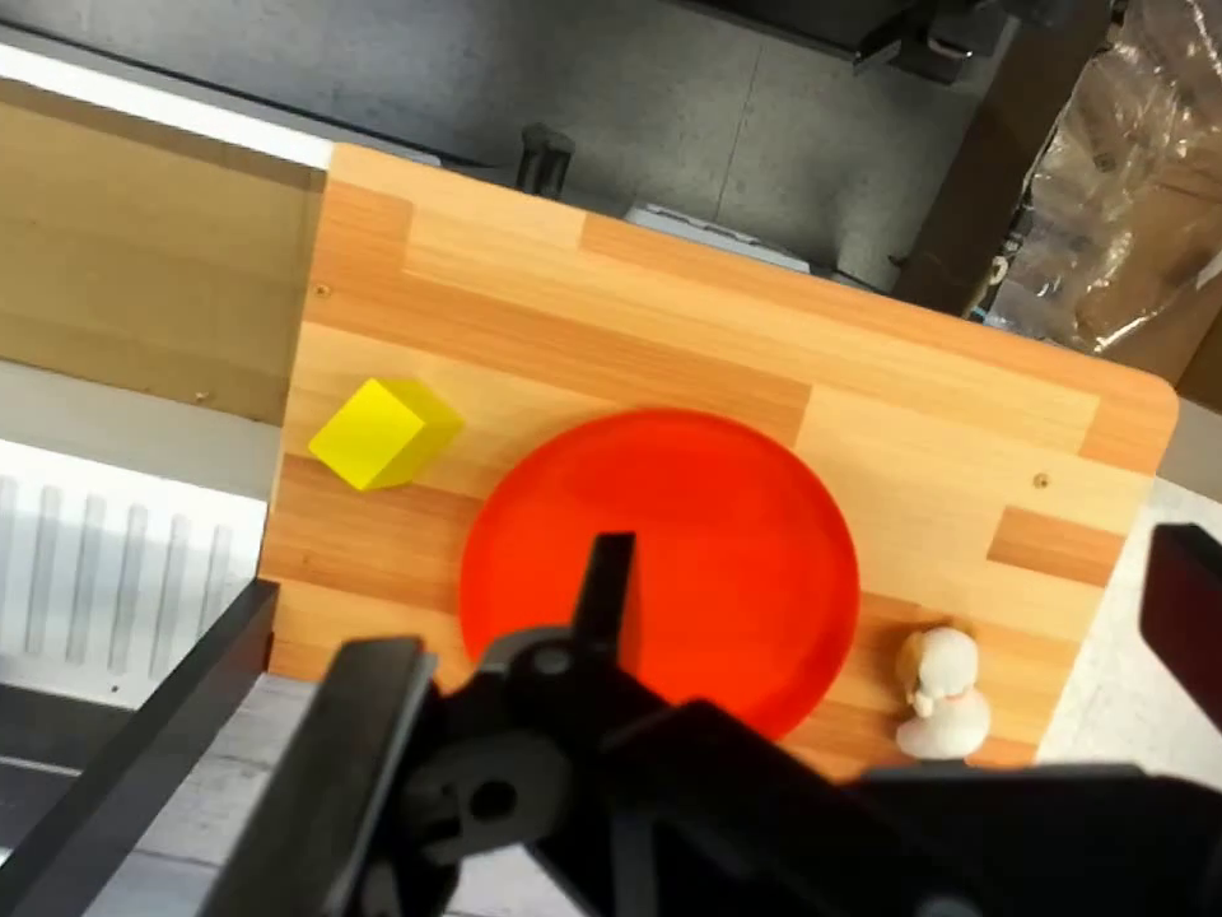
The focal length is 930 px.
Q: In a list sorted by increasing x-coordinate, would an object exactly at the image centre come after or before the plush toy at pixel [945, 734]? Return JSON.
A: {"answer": "before"}
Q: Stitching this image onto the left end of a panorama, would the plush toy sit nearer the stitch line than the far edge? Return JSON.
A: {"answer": "yes"}
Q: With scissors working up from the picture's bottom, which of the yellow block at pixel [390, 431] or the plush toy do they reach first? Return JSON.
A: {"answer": "the plush toy"}
